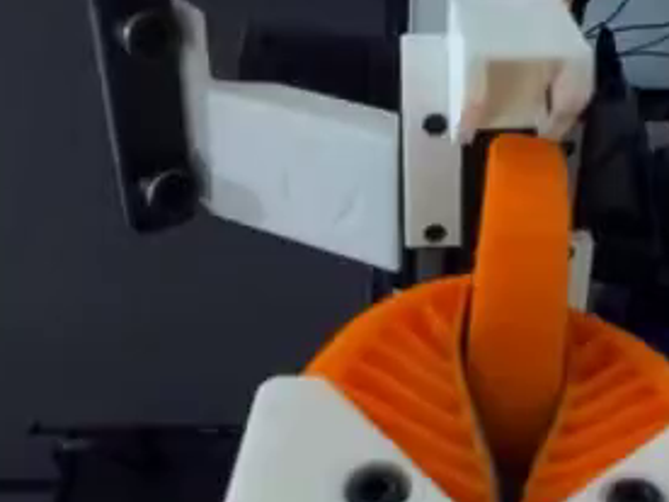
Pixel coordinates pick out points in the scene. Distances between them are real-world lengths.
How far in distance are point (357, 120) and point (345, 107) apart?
1.1cm

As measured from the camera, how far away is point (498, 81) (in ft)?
0.756

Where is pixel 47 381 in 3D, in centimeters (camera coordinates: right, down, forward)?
(-62.5, 29.0, 210.5)

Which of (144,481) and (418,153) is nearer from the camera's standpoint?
(418,153)

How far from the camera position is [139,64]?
0.339m

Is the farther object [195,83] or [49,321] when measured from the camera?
[49,321]

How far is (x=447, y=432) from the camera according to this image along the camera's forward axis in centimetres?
16.0

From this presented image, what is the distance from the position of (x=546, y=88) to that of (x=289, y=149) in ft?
0.398

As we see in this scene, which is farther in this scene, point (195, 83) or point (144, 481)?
point (144, 481)

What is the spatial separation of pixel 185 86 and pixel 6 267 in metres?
2.014

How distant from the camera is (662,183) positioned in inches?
15.95

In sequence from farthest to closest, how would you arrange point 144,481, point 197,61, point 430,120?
1. point 144,481
2. point 197,61
3. point 430,120

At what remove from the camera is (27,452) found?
2.038m

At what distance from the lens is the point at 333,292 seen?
7.102 feet

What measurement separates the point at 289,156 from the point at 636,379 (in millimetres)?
193

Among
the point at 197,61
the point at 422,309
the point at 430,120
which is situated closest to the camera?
the point at 422,309

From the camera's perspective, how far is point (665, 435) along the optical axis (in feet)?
0.476

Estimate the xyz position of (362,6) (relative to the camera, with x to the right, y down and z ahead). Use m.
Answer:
(0.097, -0.809, 2.945)

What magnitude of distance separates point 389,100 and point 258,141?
0.187ft

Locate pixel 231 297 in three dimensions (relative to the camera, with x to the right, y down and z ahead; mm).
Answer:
(-235, 109, 2169)

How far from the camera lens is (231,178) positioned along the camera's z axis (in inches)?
13.75

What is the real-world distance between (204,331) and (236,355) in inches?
3.80

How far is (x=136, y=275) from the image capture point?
220.7cm
